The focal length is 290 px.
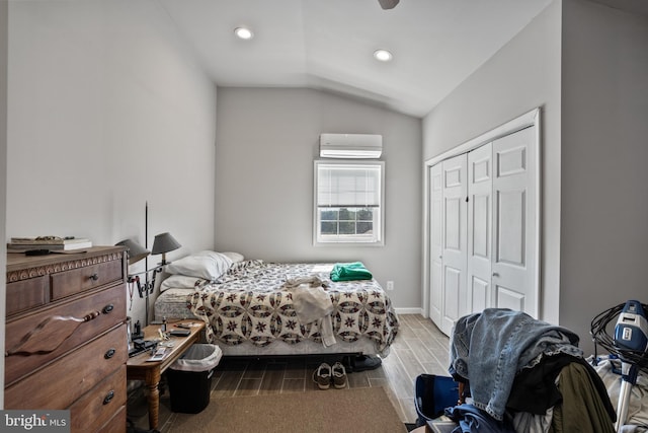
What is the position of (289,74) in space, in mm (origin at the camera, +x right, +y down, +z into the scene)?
(-459, -1861, 3797)

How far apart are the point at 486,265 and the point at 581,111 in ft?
4.63

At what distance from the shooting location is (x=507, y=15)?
2.10 metres

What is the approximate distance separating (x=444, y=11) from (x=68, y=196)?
288 cm

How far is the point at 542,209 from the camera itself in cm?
195

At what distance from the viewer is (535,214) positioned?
6.63ft

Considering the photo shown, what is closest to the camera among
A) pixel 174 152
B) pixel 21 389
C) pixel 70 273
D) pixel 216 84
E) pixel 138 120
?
pixel 21 389

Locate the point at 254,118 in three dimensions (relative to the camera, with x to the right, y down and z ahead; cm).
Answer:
(-100, -141, 415)

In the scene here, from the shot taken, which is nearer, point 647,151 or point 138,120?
point 647,151

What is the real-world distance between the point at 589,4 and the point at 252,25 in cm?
268

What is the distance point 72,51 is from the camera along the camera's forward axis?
64.8 inches

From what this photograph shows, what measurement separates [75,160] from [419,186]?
3.86 metres

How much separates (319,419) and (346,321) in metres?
0.74

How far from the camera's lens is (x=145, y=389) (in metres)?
2.35

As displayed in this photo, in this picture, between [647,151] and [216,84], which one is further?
[216,84]

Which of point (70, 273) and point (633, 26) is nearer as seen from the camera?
point (70, 273)

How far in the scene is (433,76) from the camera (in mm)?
3129

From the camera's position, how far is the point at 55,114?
1544mm

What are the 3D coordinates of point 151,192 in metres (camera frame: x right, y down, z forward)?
(-1.47, -0.21, 2.47)

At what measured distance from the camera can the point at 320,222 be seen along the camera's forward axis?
4.26m

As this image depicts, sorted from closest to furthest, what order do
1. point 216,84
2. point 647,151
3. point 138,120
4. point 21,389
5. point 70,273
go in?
1. point 21,389
2. point 70,273
3. point 647,151
4. point 138,120
5. point 216,84

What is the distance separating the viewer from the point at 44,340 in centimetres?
100

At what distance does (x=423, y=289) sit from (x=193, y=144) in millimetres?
3566
